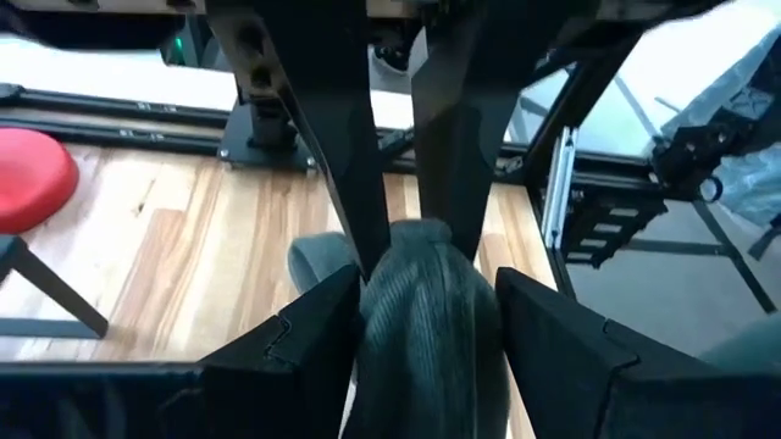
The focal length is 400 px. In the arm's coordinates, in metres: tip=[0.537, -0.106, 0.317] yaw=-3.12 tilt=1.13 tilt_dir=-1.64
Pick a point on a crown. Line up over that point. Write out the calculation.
Crown: pixel (420, 335)
Spot straight below the gripper: (429, 291)
Error right in the image ≈ -0.007 m
Error up in the image ≈ -0.021 m
Image right, in the arm's axes = (cos(yaw), sin(yaw)) = (cos(-3.12), sin(-3.12)) = (-1.000, -0.022)
Image up, in the arm's axes = (-sin(yaw), cos(yaw)) = (0.022, -1.000)
Move = error right * image right + error up * image up = -0.007 * (-1.000, -0.022) + (-0.021) * (0.022, -1.000) = (0.007, 0.021) m
New position = tip + move = (0.537, -0.106) + (0.007, 0.021) = (0.544, -0.085) m
Distance to move = sqrt(0.007^2 + 0.021^2) = 0.022 m
Lined up already (within 0.02 m)? 0.022 >= 0.02, so no
